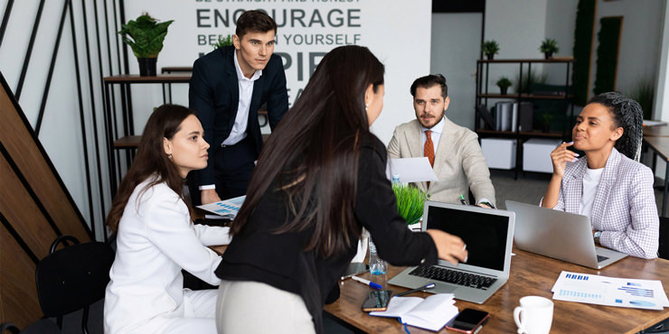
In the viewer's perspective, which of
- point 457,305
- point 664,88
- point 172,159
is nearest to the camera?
point 457,305

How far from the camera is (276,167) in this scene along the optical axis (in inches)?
49.3

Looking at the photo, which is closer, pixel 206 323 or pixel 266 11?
pixel 206 323

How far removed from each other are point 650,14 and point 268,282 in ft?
22.6

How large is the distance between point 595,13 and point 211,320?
23.4 feet

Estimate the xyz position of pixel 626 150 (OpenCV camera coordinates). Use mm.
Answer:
(1254, -72, 2340)

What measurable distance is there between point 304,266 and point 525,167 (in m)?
5.67

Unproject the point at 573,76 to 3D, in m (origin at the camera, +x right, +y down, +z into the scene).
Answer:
(2.99, -1.14, 6.80)

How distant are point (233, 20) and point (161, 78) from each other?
128cm

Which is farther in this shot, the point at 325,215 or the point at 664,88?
the point at 664,88

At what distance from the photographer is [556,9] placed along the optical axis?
7.52 meters

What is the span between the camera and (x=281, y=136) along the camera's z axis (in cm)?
127

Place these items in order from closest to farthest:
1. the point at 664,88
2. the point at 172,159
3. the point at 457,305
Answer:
the point at 457,305 → the point at 172,159 → the point at 664,88

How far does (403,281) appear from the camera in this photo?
1.75 m

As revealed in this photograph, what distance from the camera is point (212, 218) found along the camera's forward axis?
2439mm

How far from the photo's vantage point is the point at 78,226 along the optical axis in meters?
3.54

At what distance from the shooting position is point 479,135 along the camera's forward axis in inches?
274

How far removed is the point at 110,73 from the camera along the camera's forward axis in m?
4.32

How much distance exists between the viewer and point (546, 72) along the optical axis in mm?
7777

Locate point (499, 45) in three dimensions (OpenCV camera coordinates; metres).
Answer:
(2.39, -1.76, 7.89)

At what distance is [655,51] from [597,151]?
16.8 ft

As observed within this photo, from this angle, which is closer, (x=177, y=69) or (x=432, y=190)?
(x=432, y=190)

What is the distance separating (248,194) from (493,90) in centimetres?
738
